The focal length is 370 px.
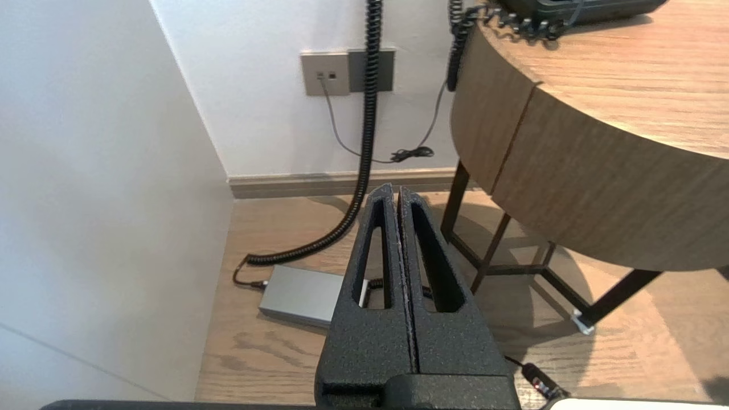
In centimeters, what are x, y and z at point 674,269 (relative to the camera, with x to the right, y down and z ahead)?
(29.8, 5.7, 35.3)

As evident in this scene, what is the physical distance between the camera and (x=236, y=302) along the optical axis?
779 millimetres

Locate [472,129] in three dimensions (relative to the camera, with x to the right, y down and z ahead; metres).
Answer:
(0.117, -0.087, 0.402)

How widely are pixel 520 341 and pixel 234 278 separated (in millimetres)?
611

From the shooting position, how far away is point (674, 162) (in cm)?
26.2

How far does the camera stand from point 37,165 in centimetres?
35.2

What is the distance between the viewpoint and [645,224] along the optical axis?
314mm

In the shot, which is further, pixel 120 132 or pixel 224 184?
pixel 224 184

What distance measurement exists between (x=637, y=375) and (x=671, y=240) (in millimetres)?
524

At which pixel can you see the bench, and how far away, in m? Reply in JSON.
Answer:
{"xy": [598, 164], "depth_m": 0.295}

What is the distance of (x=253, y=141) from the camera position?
805 millimetres

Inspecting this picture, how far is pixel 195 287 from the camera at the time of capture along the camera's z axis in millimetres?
696

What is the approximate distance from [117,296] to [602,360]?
829mm

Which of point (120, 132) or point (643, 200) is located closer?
point (643, 200)

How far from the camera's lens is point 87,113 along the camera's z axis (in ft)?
1.382

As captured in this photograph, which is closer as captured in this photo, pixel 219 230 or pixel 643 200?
pixel 643 200

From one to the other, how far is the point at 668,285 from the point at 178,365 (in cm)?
99.9

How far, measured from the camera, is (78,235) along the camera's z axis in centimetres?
40.4
